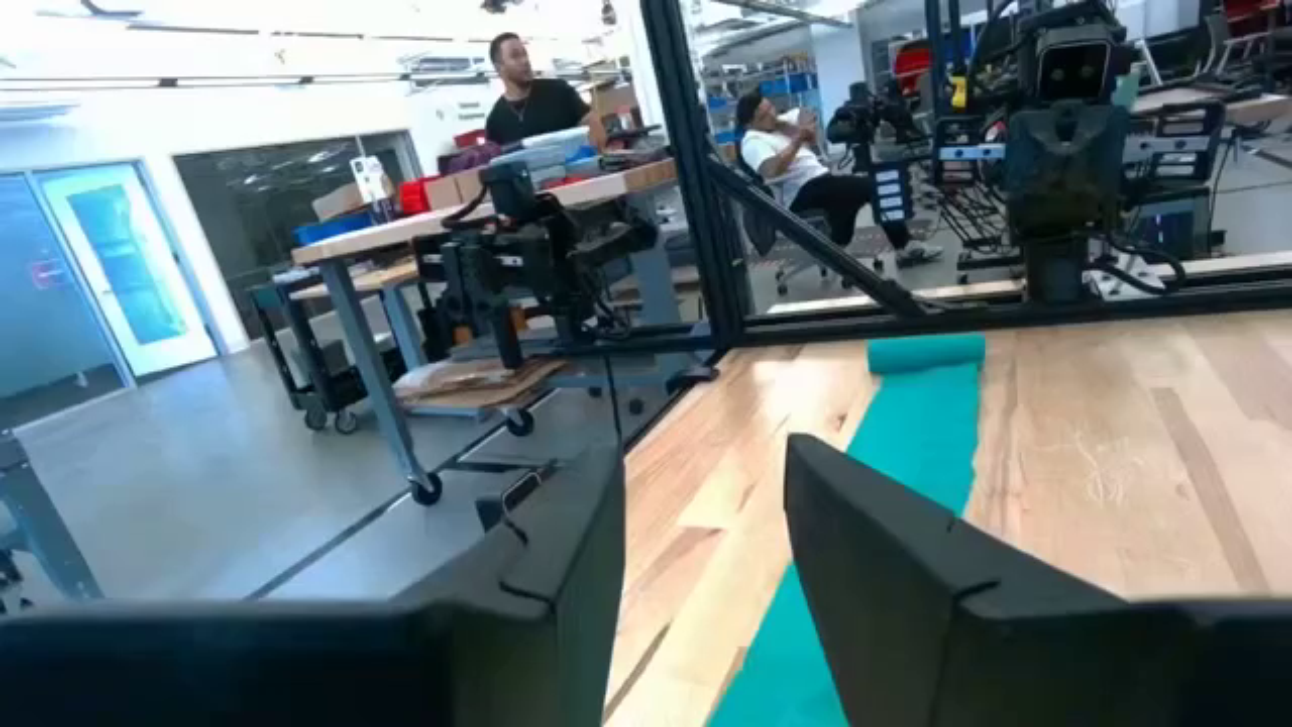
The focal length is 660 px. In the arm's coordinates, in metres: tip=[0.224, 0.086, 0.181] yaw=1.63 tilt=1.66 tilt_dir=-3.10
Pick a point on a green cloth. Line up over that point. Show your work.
Green cloth: at (917, 433)
Going straight down, the gripper lands: below the picture
Error right in the picture ~ 0.164 m
Error up in the picture ~ 0.375 m
Picture right, in the arm's axes = (cos(yaw), sin(yaw)) = (cos(1.63), sin(1.63)) = (-0.059, 0.998)
Picture up, in the arm's axes = (-sin(yaw), cos(yaw)) = (-0.998, -0.059)
Move = error right * picture right + error up * picture up = 0.164 * (-0.059, 0.998) + 0.375 * (-0.998, -0.059) = (-0.384, 0.142) m
New position = tip + move = (0.224, 0.086) + (-0.384, 0.142) = (-0.160, 0.228) m
Length of the move = sqrt((-0.384)**2 + 0.142**2) = 0.409 m
Lined up before moving (within 0.02 m)? 0.409 >= 0.02, so no
